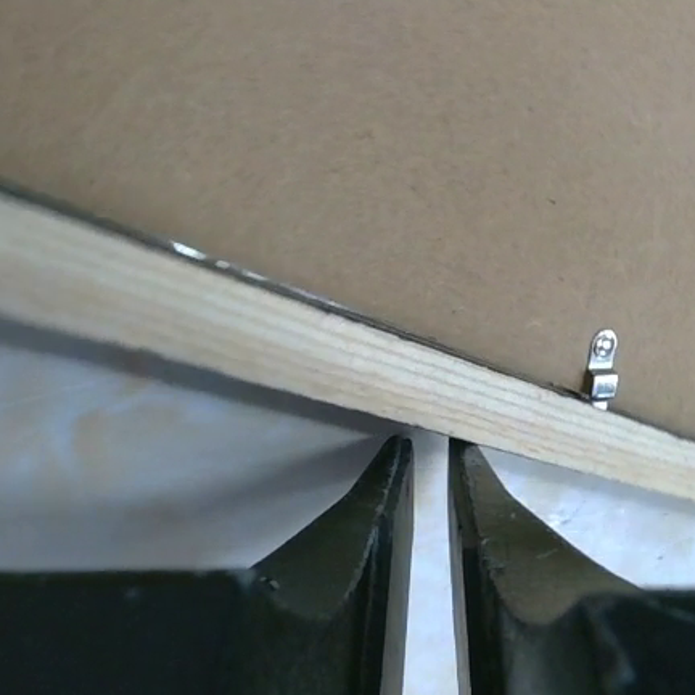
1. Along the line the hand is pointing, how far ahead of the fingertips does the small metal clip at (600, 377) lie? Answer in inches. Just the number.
1.2
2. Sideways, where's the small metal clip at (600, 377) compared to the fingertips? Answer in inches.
1.7 right
